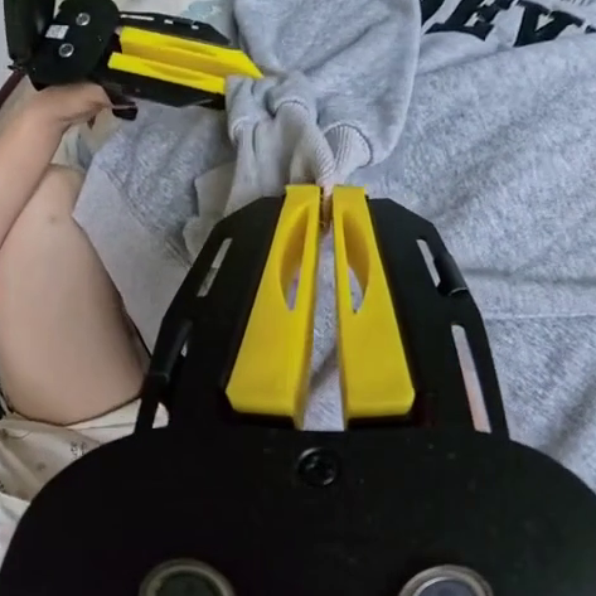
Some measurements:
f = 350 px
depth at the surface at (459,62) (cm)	21
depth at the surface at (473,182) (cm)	20
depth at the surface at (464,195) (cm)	20
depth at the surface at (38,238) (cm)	33
